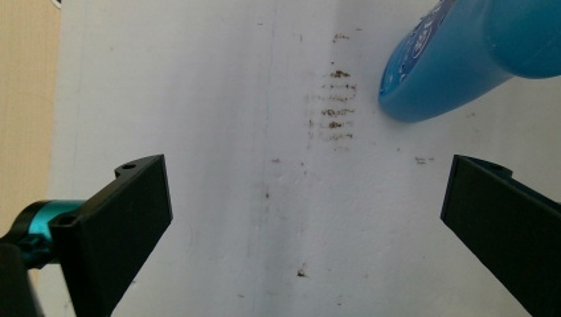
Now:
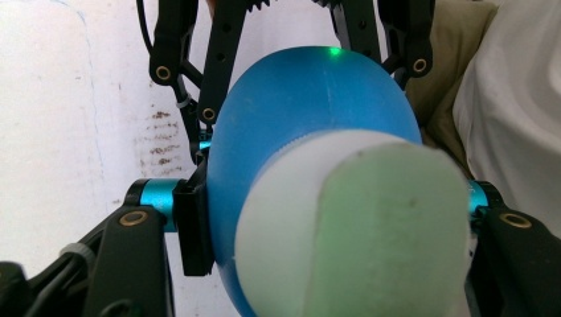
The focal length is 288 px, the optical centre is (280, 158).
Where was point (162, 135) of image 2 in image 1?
[337, 96]
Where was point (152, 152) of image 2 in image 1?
[324, 113]
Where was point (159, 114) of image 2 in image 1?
[338, 73]
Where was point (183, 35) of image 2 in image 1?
moved
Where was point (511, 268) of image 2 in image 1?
out of view
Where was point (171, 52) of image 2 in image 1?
moved
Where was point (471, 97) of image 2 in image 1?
out of view
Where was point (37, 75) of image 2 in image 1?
[221, 17]
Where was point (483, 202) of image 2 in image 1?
out of view
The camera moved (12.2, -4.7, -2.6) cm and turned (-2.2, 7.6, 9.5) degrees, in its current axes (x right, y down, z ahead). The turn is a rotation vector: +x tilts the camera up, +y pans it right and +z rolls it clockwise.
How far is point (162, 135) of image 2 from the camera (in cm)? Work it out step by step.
Match in image 1: (337, 96)
Lens distortion: small
With the camera's turn undone = (337, 96) rotated by (2.2, -7.6, -9.5) degrees = (287, 80)
Shift in x = 287 − 162 = 125 px
Pixels from centre = 287 − 280 = 7 px
Depth = (focal length × move right − pixels from centre × move ahead) / shift = (288 × 12.2 − 7 × (-2.6)) / 125 = (3513.6 − (-18.2)) / 125 = 3531.8 / 125 = 28.3 cm
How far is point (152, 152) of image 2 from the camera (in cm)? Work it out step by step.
Match in image 1: (324, 113)
Lens distortion: small
With the camera's turn undone = (324, 113) rotated by (2.2, -7.6, -9.5) degrees = (277, 99)
Shift in x = 277 − 152 = 125 px
Pixels from centre = 277 − 280 = -3 px
Depth = (focal length × move right − pixels from centre × move ahead) / shift = (288 × 12.2 − (-3) × (-2.6)) / 125 = (3513.6 − 7.8) / 125 = 3505.8 / 125 = 28.0 cm
